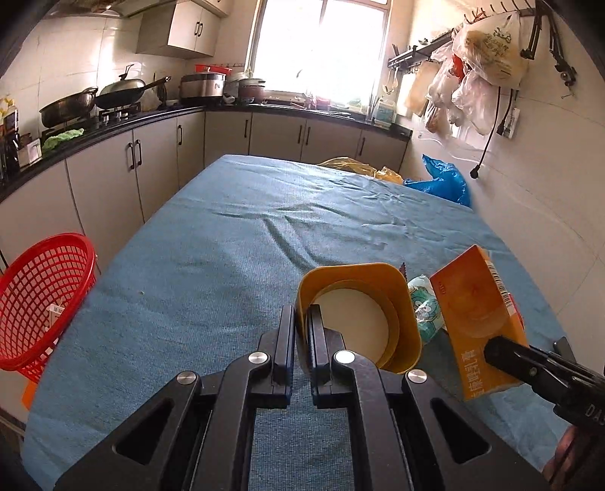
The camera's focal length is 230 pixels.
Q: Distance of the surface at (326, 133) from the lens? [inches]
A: 54.4 in or so.
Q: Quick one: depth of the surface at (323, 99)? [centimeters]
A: 164.0 cm.
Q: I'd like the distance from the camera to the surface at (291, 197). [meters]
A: It's 0.357 m away.
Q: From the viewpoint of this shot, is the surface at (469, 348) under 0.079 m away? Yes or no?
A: no
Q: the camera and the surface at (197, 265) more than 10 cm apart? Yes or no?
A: yes
